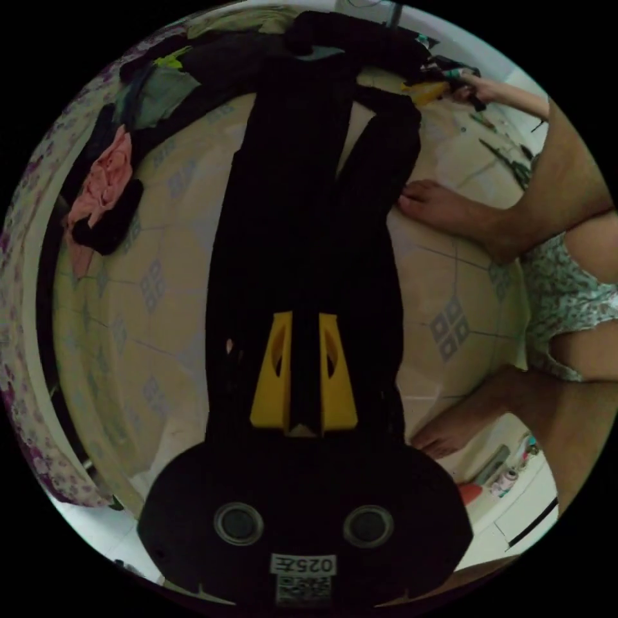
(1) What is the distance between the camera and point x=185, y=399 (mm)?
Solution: 312 millimeters
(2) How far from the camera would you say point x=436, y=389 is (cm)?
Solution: 28.4 centimeters
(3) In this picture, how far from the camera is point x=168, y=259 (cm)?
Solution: 30.2 centimeters
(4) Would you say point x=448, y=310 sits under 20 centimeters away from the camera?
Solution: no
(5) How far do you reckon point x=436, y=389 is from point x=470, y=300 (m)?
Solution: 0.188 meters
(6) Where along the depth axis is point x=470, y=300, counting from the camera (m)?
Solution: 0.275 meters
